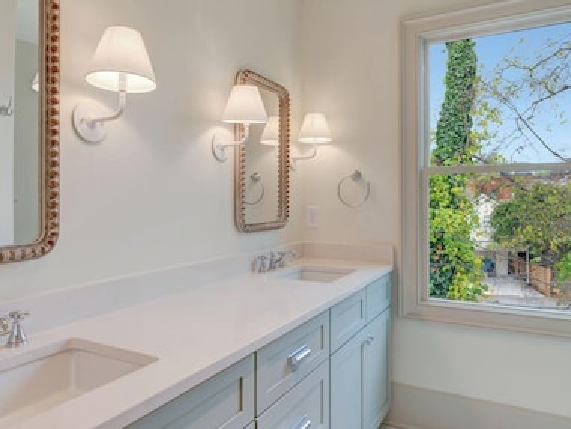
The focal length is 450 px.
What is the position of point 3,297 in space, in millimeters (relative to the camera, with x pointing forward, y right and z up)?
(1181, -753, -219)

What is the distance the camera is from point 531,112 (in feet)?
7.56

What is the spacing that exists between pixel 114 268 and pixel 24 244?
341mm

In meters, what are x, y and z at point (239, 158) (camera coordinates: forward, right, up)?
(2.14, -0.22, 0.27)

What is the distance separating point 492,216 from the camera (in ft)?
7.87

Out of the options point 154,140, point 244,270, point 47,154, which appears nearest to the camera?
point 47,154

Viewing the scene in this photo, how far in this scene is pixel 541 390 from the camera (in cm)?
228

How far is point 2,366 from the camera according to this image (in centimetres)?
105

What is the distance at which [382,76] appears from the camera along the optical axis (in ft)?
8.35

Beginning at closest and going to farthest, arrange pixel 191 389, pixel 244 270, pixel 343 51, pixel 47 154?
pixel 191 389, pixel 47 154, pixel 244 270, pixel 343 51

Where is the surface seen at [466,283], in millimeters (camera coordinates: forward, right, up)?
(2474, 959, -364)

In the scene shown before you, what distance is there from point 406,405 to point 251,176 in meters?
1.51

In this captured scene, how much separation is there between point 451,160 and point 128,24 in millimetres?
1766

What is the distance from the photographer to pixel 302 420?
1.52 m

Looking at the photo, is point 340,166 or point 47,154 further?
point 340,166

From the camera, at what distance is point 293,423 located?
1.47 metres

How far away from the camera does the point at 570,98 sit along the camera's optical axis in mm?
2222

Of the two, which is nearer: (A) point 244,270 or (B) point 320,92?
(A) point 244,270

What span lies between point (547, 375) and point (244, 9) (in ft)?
7.57

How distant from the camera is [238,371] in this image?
1.17 metres

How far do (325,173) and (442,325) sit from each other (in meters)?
1.06

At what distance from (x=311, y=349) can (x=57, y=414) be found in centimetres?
93

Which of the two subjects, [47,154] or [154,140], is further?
[154,140]
